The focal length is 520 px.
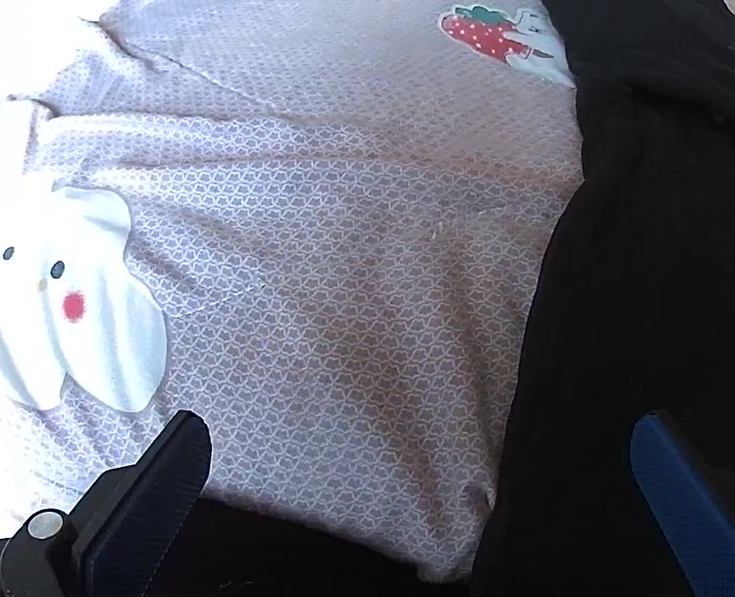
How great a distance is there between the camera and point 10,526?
140 mm

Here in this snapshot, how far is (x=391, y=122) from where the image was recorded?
8.10 inches

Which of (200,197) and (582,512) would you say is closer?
(582,512)

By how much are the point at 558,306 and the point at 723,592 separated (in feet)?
0.331

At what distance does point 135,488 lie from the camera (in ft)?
0.271

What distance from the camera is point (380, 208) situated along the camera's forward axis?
6.99 inches

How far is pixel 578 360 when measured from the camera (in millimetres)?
141

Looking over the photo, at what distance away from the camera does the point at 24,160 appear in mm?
212

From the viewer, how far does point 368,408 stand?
0.479ft

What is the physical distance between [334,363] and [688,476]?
102 mm

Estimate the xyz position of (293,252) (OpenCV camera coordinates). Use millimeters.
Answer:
(-25, -15, 171)

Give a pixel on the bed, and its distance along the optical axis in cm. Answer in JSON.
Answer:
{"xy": [292, 160], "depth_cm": 18.6}

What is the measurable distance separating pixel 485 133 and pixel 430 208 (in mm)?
52

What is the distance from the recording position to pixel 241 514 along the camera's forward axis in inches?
5.42

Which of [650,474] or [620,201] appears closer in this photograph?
[650,474]

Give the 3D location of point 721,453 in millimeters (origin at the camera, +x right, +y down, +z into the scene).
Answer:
(104, 48, 123)

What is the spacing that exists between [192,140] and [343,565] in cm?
16.8

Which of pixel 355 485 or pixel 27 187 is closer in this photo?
pixel 355 485
